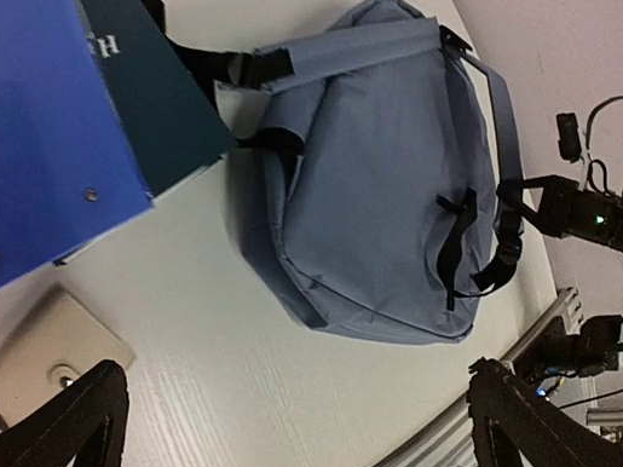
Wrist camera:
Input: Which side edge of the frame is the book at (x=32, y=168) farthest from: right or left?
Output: Right
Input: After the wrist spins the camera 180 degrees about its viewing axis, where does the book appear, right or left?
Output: Right
